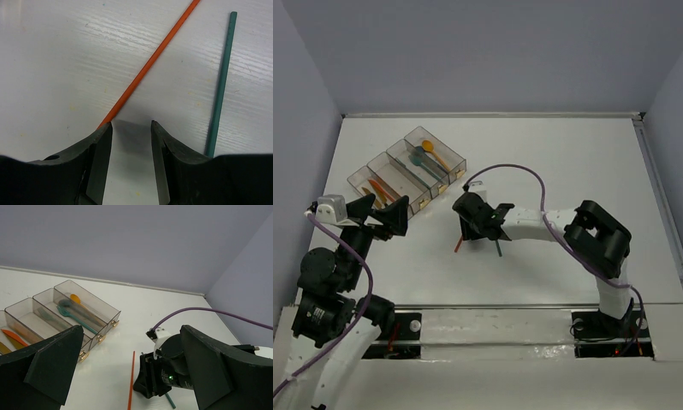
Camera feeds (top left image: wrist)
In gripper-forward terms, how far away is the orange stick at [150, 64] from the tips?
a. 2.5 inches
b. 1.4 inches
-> b
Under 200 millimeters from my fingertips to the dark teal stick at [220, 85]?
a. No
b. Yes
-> b
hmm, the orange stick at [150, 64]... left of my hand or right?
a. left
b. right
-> b
